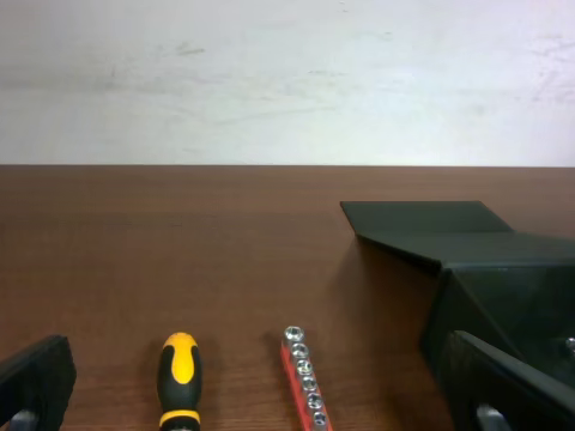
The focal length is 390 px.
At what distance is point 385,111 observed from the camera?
0.61 m

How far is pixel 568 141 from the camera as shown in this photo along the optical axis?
692mm

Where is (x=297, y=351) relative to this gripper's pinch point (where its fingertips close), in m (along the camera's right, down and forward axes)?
(0.015, 0.064, 0.187)

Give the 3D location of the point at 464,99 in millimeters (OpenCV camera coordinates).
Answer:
(274, -180, 624)

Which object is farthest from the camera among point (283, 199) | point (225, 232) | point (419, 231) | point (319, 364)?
point (283, 199)

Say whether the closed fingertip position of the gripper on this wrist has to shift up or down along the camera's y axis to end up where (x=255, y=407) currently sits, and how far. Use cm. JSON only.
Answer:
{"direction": "down", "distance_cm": 9.8}

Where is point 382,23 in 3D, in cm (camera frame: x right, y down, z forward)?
(13.1, -26.6, 54.6)

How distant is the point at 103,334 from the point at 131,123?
35.2 centimetres

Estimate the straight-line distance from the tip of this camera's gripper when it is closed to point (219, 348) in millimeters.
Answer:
226

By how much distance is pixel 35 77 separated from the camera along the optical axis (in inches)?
19.77

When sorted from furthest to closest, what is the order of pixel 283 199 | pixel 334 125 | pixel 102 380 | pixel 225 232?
pixel 334 125 → pixel 283 199 → pixel 225 232 → pixel 102 380

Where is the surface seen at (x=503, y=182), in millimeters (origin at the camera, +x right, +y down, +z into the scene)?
(342, -52, 640)

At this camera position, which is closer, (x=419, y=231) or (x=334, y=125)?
(x=419, y=231)

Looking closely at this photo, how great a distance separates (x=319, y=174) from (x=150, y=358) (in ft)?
1.30

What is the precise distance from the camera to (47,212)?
0.45 m

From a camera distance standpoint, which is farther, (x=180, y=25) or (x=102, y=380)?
(x=180, y=25)

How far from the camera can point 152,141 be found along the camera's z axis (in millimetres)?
576

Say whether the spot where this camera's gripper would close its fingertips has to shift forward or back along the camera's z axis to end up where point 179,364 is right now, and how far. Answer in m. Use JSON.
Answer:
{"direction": "forward", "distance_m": 0.157}

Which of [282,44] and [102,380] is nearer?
[102,380]

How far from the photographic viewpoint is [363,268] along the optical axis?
1.353ft

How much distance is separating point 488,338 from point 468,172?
0.47m

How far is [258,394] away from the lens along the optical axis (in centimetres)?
27.3

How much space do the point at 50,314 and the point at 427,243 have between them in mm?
356

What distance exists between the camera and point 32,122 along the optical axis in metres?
0.53

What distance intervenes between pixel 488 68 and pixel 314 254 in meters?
0.42

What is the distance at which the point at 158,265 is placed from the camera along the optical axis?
38.7 centimetres

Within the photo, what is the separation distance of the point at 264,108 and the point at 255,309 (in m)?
0.34
